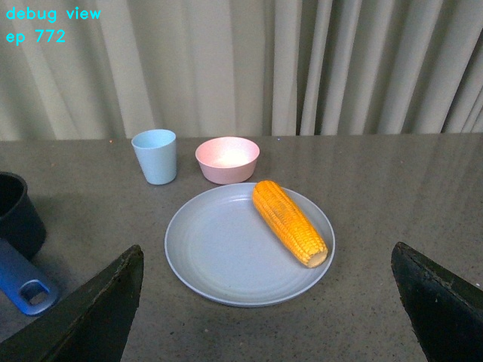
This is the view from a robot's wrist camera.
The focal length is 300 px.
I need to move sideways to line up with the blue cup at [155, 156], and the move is 0.157 m left.
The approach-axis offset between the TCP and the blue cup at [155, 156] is 0.391 m.
